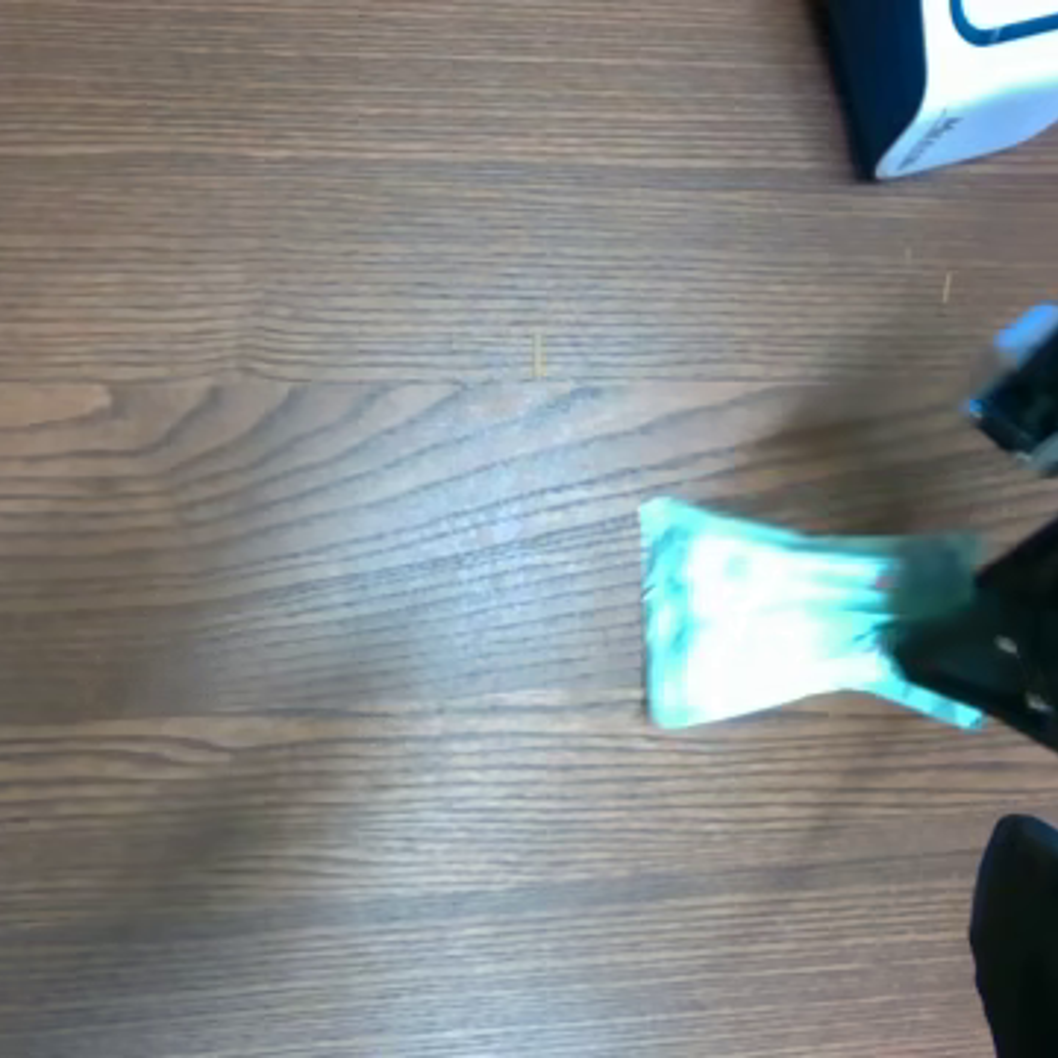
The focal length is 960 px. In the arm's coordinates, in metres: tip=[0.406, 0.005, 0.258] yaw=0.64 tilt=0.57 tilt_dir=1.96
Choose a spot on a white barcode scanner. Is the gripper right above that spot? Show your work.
White barcode scanner: at (965, 72)
Where the gripper would land: (340, 690)
Error right in the picture ≈ 0.221 m
Error up in the picture ≈ 0.228 m
Picture right, in the arm's axes = (cos(yaw), sin(yaw)) = (cos(0.64), sin(0.64)) = (0.802, 0.597)
Picture up, in the arm's axes = (-sin(yaw), cos(yaw)) = (-0.597, 0.802)
Move = error right × picture right + error up × picture up = 0.221 × (0.802, 0.597) + 0.228 × (-0.597, 0.802) = (0.041, 0.315) m
New position = tip + move = (0.406, 0.005) + (0.041, 0.315) = (0.447, 0.320) m
Distance to move = √(0.041² + 0.315²) = 0.318 m
Lined up (within 0.02 m)? 0.318 ≥ 0.02, so no
